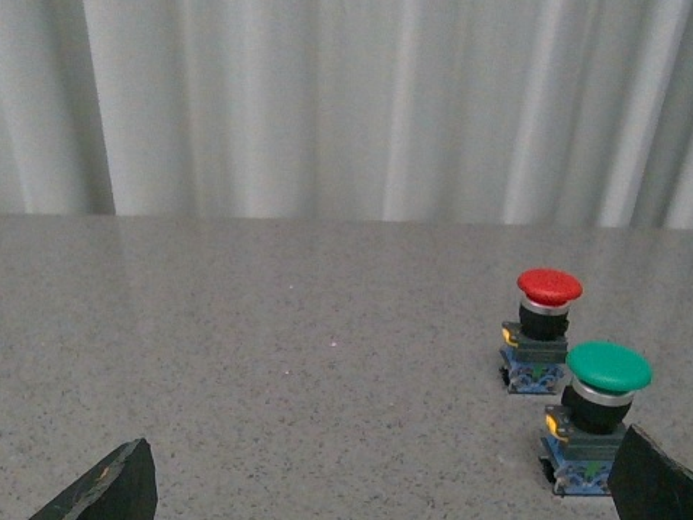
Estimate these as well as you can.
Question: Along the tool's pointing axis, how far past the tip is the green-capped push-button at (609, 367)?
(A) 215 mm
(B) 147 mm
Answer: B

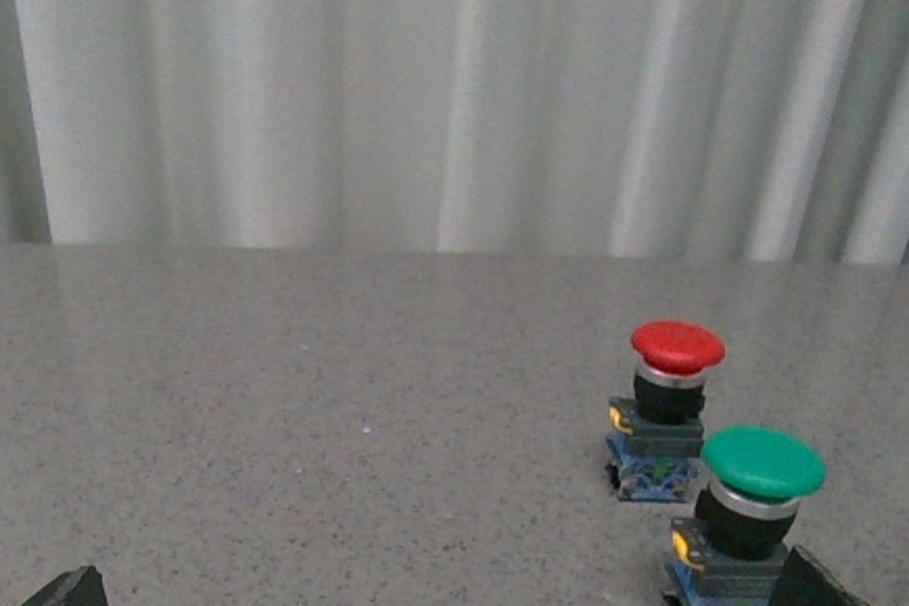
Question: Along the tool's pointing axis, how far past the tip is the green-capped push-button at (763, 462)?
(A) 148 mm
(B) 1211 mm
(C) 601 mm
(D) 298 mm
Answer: A

